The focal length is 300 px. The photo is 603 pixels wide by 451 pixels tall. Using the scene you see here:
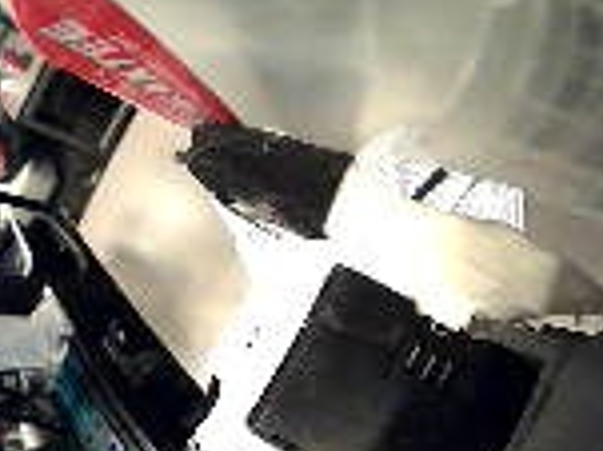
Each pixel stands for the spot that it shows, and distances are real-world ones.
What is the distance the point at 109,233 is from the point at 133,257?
9.3cm

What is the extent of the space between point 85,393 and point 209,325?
0.257 meters

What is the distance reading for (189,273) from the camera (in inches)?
16.55

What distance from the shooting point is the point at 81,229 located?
21.02 inches

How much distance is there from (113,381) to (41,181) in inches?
73.48

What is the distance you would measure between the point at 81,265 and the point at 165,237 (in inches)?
22.58

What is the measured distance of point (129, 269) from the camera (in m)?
0.462

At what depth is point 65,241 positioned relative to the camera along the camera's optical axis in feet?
2.663

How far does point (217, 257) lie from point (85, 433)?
1.255 feet

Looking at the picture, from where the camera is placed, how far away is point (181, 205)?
45.1cm

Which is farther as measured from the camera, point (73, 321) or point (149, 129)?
point (149, 129)

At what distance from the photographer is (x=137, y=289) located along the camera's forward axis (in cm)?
44.8

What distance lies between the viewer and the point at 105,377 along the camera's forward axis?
0.367m

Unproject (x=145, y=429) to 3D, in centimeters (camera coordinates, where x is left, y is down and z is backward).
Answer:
(20.6, 29.2, -33.3)

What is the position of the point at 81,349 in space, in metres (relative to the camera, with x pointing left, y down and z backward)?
(0.356, 0.209, -0.390)

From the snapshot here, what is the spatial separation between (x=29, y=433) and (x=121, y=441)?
412 millimetres

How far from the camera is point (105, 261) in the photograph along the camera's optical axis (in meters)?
0.486

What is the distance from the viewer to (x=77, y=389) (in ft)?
1.220

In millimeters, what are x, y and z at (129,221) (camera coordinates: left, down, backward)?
(305, -11, -486)
